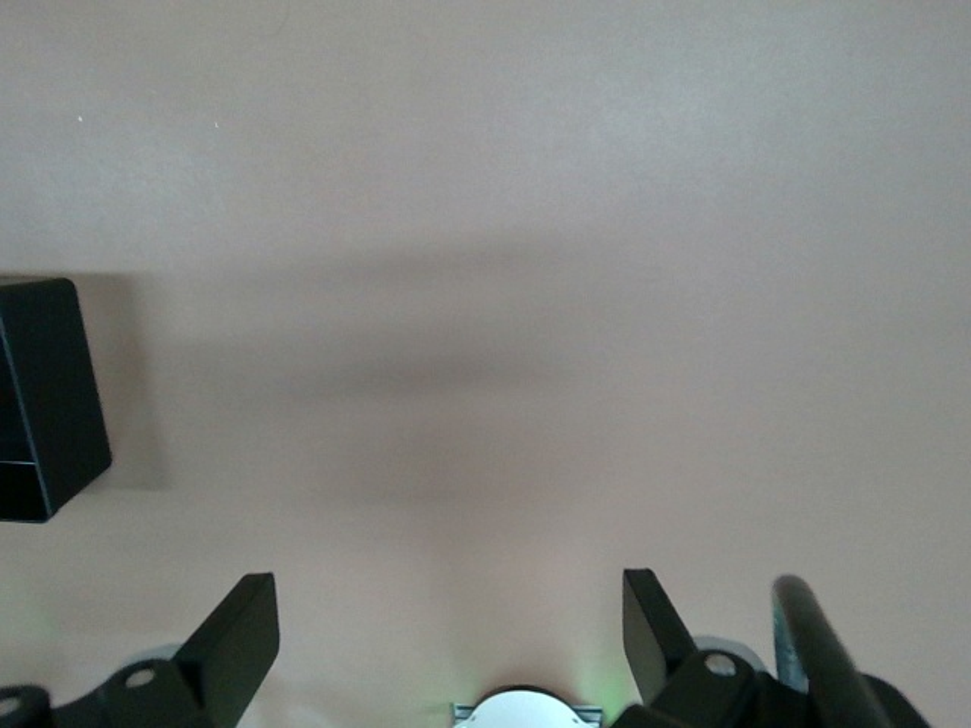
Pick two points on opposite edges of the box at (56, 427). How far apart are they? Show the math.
True span ≈ 23.6 cm
Edges: (56, 278), (56, 513)
Span in the image = 513 - 278 = 235 px
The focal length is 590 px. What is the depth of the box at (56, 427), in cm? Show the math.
Distance from the camera = focal length × true span / span in the image = 590 × 23.6 / 235 = 59.3 cm
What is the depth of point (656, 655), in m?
0.118
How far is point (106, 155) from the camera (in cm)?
57.2
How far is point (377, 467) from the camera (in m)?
0.641
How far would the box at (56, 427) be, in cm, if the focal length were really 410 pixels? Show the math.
Distance from the camera = focal length × true span / span in the image = 410 × 23.6 / 235 = 41.2 cm
